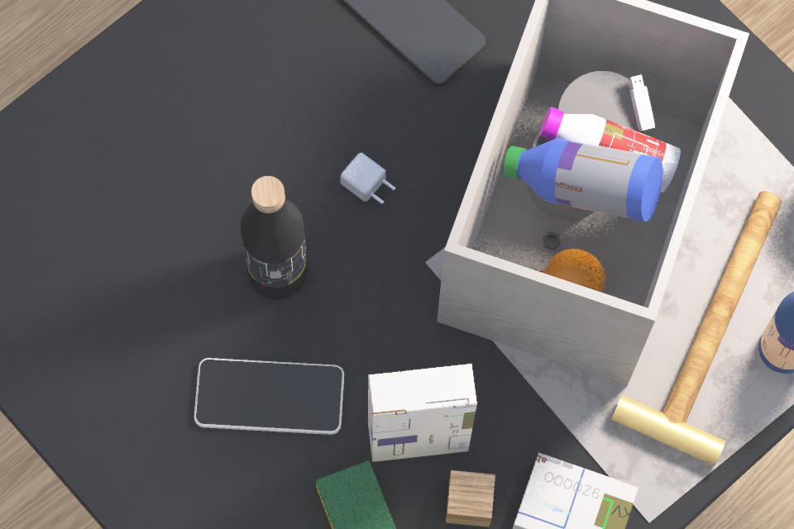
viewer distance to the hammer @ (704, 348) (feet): 7.1
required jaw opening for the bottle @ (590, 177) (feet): 0.2
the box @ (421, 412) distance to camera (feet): 6.5
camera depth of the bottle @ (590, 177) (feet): 6.6
